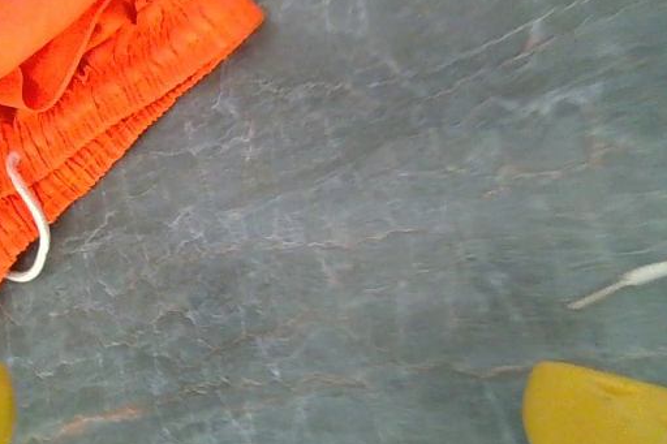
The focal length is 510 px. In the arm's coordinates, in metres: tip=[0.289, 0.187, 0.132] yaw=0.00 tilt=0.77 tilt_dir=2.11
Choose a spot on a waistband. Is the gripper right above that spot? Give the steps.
Waistband: pixel (39, 169)
Going straight down, the gripper lands at: (402, 337)
Offset right in the image ~ -0.178 m
Offset up in the image ~ 0.080 m
Image right, in the arm's axes = (cos(yaw), sin(yaw)) = (cos(0.00), sin(0.00)) = (1.000, 0.000)
Image up, in the arm's axes = (-sin(yaw), cos(yaw)) = (0.000, 1.000)
Move = offset right * image right + offset up * image up = -0.178 * (1.000, 0.000) + 0.080 * (0.000, 1.000) = (-0.178, 0.080) m
Goal = tip + move = (0.289, 0.187) + (-0.178, 0.080) = (0.111, 0.267) m
Distance to move = sqrt((-0.178)**2 + 0.080**2) = 0.195 m
Lined up (within 0.02 m)? 0.195 >= 0.02, so no
